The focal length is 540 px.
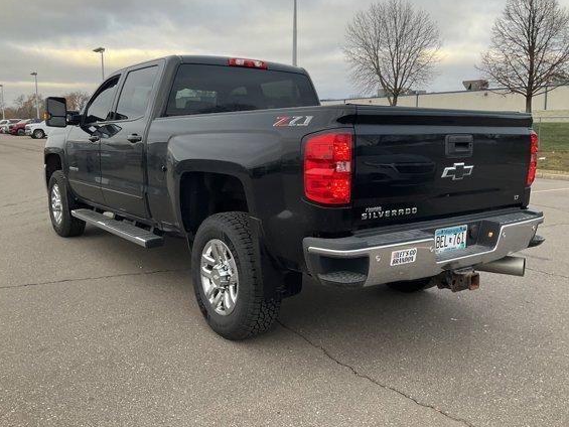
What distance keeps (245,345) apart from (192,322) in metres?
0.60

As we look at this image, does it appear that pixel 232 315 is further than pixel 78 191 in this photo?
No

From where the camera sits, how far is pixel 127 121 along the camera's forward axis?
4.93 metres

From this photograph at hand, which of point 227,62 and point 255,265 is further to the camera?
point 227,62

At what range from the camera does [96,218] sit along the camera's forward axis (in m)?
5.76

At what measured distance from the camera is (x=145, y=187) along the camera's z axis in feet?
15.1

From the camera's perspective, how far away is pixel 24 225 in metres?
7.81

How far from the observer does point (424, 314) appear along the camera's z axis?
4.25 m

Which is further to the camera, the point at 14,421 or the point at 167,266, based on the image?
the point at 167,266

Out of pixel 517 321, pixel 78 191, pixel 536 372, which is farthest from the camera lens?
pixel 78 191

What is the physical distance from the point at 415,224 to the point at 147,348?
1932 millimetres

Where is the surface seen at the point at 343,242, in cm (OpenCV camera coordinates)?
(32, 16, 291)

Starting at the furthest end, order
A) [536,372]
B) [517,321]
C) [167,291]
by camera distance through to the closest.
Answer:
[167,291]
[517,321]
[536,372]

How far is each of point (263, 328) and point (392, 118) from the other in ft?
5.32

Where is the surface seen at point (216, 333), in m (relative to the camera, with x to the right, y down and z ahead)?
(-0.49, 0.85, 3.84)

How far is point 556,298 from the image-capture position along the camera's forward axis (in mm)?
4582

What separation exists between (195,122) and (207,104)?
3.12 ft

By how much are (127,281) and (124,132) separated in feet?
4.55

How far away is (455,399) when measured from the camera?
2977 millimetres

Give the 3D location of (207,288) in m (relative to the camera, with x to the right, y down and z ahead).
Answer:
(-0.56, 0.54, 3.92)

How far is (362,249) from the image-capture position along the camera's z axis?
2882mm

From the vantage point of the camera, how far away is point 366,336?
3.82m

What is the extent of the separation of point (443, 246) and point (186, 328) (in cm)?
193
